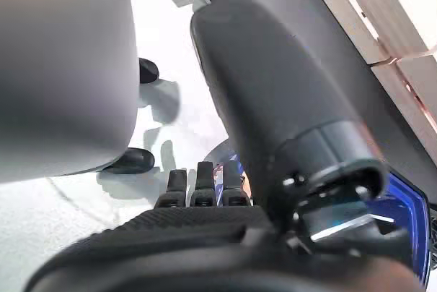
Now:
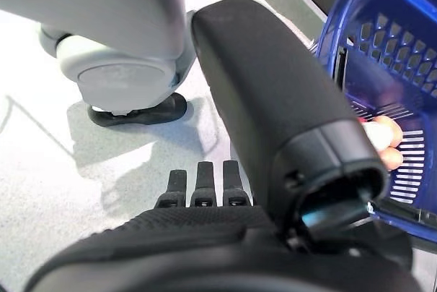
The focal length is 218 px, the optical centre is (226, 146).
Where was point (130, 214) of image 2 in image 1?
hidden
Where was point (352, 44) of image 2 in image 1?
hidden
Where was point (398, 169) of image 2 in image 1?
hidden
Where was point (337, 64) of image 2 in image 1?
hidden
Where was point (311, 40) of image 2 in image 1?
hidden
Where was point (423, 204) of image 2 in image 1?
hidden
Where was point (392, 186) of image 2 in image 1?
hidden
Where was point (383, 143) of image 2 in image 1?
hidden
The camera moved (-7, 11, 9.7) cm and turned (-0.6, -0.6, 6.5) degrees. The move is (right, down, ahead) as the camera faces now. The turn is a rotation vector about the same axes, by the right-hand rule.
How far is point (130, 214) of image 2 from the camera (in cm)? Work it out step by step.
Same point in image 1: hidden, so can't triangulate
Depth by eye ≈ 45.1 cm
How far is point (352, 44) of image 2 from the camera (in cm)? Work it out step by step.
Same point in image 1: hidden, so can't triangulate
Depth by eye ≈ 35.7 cm
